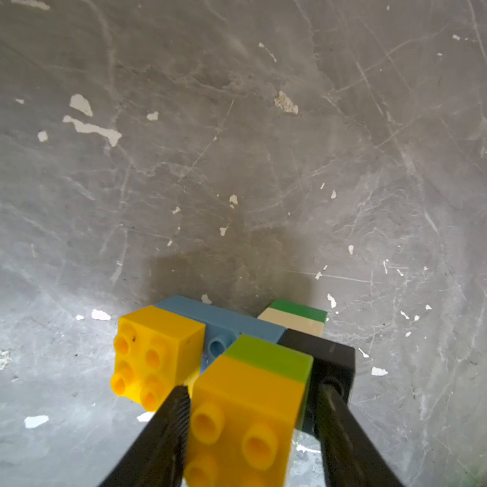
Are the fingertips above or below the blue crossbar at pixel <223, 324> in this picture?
below
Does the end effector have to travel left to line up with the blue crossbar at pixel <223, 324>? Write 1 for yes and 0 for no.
1
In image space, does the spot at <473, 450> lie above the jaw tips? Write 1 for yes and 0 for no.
0
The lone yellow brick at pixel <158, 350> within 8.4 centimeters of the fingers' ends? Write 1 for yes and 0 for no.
1
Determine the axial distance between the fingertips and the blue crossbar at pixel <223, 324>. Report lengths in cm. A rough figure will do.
3 centimeters
